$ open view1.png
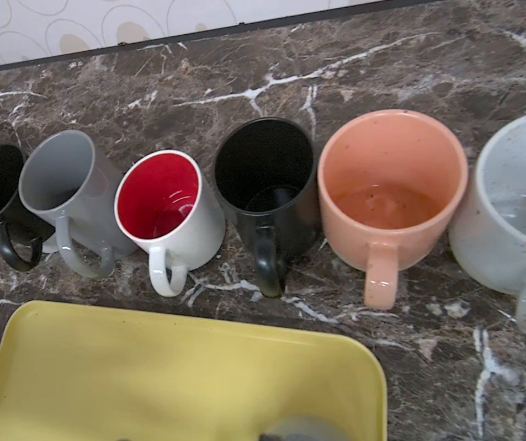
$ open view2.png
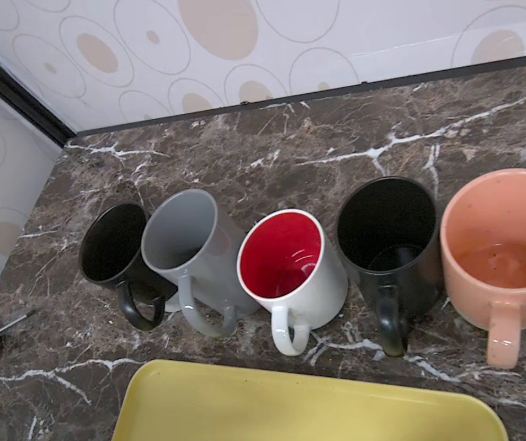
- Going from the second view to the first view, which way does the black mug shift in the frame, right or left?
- Left.
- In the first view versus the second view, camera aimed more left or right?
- Right.
